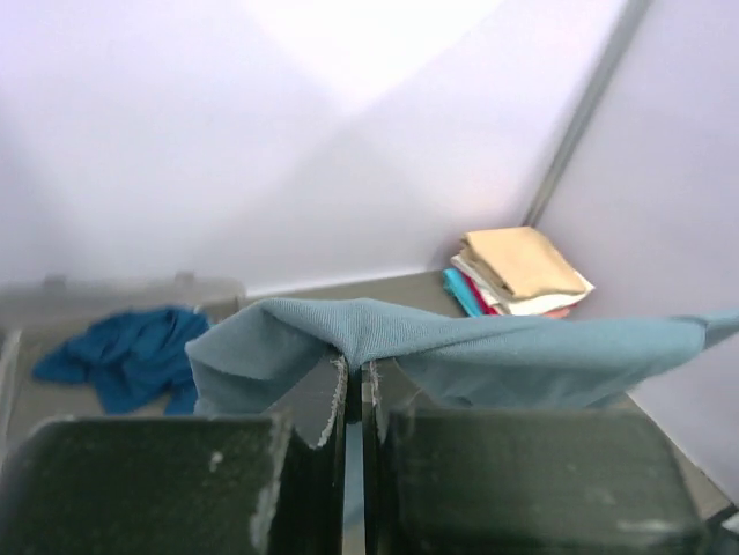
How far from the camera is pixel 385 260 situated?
108.7cm

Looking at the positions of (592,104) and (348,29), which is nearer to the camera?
(348,29)

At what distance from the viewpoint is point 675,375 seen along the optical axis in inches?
36.08

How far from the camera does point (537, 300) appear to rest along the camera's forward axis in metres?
0.978

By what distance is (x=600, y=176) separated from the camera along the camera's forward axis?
1.005 metres

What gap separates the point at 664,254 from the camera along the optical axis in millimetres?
905

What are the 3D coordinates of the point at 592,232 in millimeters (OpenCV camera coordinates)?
(516, -103, 1045)

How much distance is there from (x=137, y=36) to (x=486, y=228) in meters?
0.850

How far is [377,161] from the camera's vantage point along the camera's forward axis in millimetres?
887

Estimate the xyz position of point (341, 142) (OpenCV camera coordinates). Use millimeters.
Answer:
(-51, -245, 828)

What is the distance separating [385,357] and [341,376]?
0.062ft

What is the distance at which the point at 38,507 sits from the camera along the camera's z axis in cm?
3.0

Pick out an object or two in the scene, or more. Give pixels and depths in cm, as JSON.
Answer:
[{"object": "cloth", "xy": [485, 353], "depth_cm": 13.9}]

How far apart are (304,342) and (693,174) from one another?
0.952m

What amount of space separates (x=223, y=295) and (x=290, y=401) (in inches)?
34.04

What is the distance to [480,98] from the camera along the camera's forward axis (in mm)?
887

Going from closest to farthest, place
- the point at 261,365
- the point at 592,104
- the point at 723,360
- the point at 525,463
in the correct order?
the point at 525,463, the point at 261,365, the point at 723,360, the point at 592,104

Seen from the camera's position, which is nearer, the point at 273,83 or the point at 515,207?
the point at 273,83
